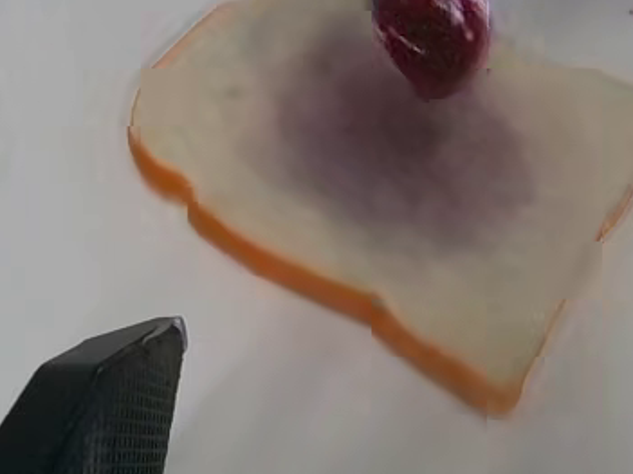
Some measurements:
How far into the scene is the point at (x=289, y=350), counting from the camera? Answer in a sentence. Measured from the camera, the point at (x=289, y=350) is 0.169 m away.
Looking at this photo, what's the depth of the point at (x=330, y=437)? Answer in a sentence. The depth of the point at (x=330, y=437) is 0.156 m.
Give me the difference in range between the point at (x=498, y=105) and the point at (x=27, y=460), the first being farther. Answer in a sentence. The distance from the camera to the point at (x=498, y=105) exceeds that to the point at (x=27, y=460) by 0.136 m.
Depth estimate for the point at (x=628, y=83), please. Answer in a sentence. The camera sees the point at (x=628, y=83) at a depth of 0.210 m.
Please report the distance between the lens and the point at (x=570, y=318). Answer in a sentence. The depth at the point at (x=570, y=318) is 0.170 m.
What's the camera's distance to the point at (x=493, y=464)? Answer in a sentence. From where the picture was taken, the point at (x=493, y=464) is about 0.150 m away.
In three-dimensional space, how far apart are the point at (x=498, y=105) and the point at (x=570, y=318)? Answer in a sentence. The straight-line distance between the point at (x=498, y=105) and the point at (x=570, y=318) is 0.066 m.
